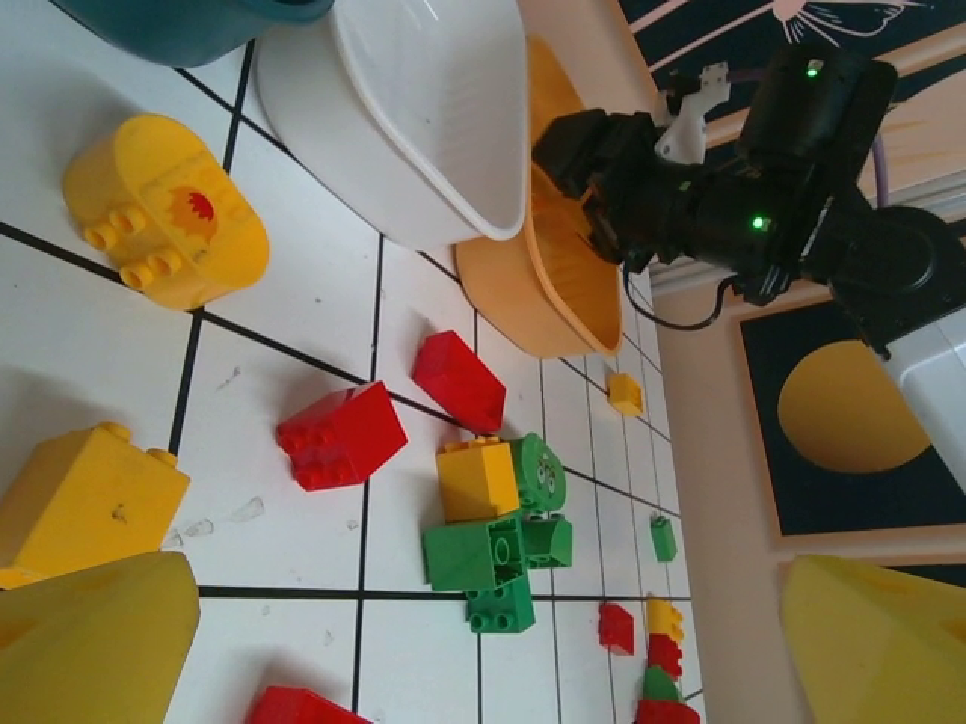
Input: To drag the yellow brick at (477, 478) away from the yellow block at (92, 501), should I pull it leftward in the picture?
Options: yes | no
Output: no
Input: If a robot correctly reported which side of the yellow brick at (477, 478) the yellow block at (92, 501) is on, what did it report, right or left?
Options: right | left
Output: left
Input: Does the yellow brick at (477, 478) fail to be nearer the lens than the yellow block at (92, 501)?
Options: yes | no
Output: yes
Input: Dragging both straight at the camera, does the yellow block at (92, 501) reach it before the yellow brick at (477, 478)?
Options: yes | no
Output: yes
